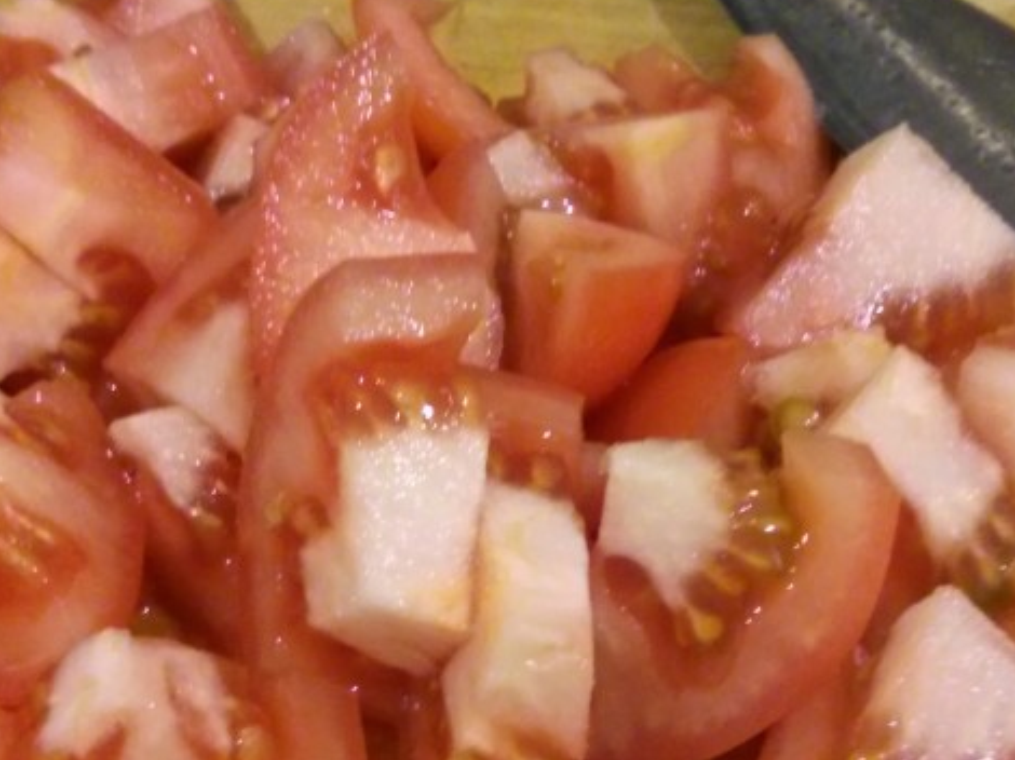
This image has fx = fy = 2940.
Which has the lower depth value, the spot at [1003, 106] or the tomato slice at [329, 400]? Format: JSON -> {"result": "tomato slice at [329, 400]"}
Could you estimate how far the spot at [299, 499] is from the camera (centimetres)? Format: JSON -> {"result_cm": 29.9}
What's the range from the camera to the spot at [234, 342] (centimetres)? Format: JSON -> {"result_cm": 31.6}
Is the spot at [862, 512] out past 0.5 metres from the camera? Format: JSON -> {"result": false}
